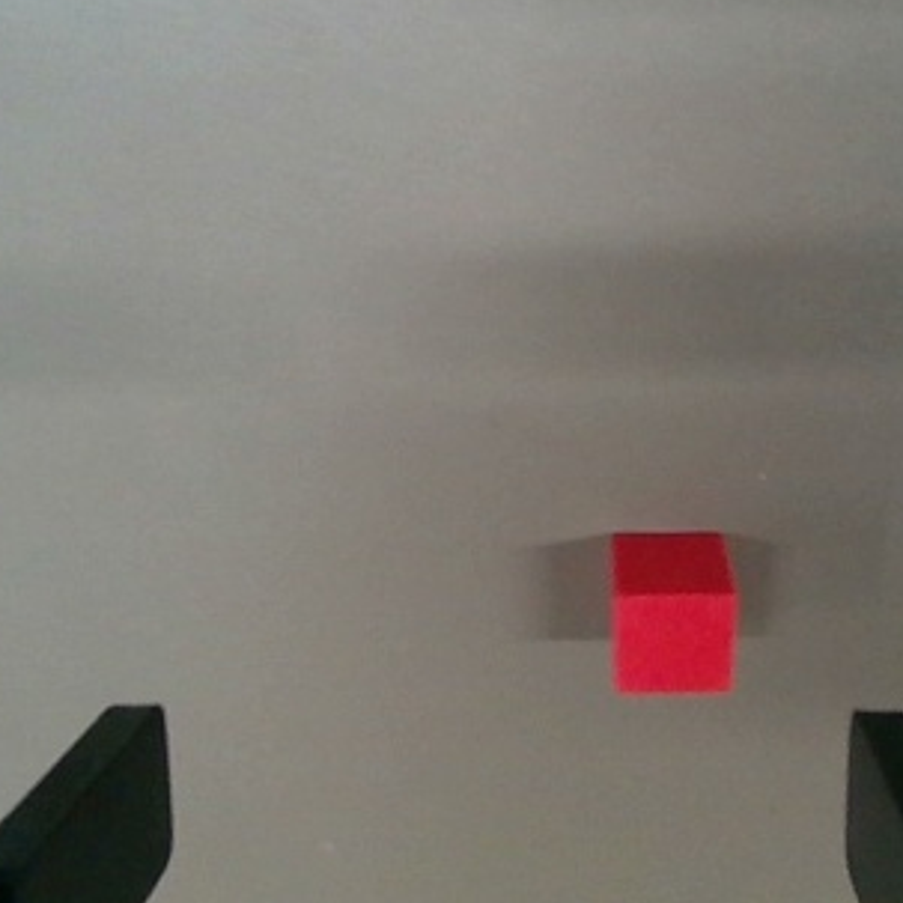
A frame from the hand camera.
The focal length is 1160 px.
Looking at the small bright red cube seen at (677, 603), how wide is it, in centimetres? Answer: 3.4 centimetres
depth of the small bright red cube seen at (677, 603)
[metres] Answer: 0.325 metres
